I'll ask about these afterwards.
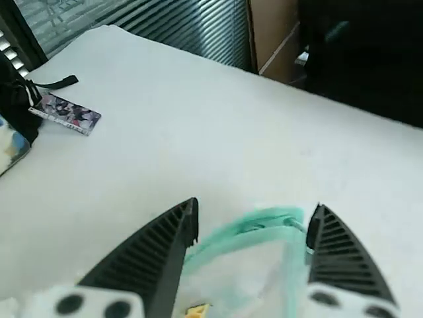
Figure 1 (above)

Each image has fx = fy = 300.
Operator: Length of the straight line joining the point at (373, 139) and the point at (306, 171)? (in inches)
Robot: 4.5
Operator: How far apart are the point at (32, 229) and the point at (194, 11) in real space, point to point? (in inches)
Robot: 34.1
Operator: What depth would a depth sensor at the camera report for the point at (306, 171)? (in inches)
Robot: 16.4
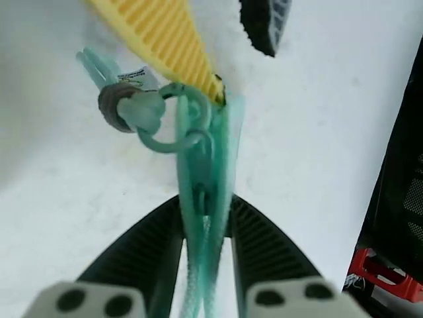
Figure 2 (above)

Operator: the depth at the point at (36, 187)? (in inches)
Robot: 7.8
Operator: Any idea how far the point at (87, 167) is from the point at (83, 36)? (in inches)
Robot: 3.4
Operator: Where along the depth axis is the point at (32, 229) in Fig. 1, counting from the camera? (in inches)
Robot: 15.8
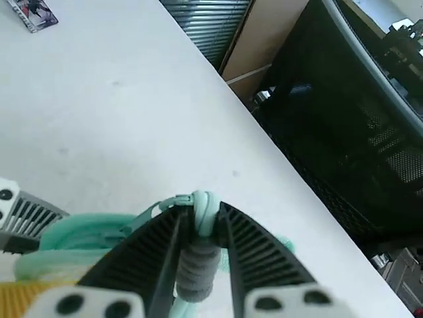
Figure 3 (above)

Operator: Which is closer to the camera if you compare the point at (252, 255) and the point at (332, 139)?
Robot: point at (252, 255)
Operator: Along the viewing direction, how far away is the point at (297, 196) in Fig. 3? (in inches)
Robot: 19.4
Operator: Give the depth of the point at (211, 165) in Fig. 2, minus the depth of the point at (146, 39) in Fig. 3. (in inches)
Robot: -15.7
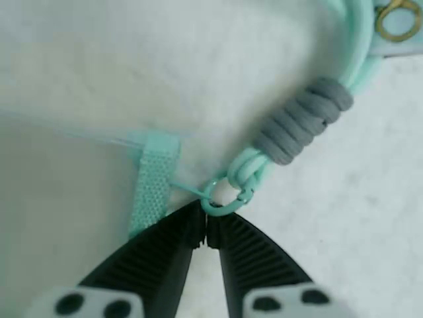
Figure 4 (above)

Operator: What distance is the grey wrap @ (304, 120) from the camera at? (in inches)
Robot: 5.0
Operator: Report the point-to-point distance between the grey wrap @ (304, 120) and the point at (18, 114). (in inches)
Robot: 5.1
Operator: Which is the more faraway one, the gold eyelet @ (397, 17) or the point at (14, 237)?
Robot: point at (14, 237)
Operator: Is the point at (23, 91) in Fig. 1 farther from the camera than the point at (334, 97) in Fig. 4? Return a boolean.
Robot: true
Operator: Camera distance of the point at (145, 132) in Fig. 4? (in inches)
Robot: 5.5
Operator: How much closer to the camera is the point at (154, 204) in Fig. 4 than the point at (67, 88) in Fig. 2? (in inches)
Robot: 2.3
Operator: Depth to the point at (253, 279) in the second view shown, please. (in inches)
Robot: 3.5
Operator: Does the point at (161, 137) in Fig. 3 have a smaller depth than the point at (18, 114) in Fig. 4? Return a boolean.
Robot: false
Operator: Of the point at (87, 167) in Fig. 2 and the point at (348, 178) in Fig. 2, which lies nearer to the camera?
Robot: point at (87, 167) in Fig. 2
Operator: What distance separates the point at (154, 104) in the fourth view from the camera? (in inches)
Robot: 5.4
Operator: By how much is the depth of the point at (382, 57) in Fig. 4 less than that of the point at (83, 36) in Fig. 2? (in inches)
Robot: 2.5
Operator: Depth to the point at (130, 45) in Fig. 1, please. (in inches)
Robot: 25.6
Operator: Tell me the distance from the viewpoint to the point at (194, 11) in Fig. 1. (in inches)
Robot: 39.8
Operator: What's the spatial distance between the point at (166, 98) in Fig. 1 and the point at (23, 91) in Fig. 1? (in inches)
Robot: 8.7
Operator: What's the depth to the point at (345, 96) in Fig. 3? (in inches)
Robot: 20.6
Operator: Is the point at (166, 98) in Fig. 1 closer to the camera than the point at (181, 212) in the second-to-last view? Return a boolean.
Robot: false
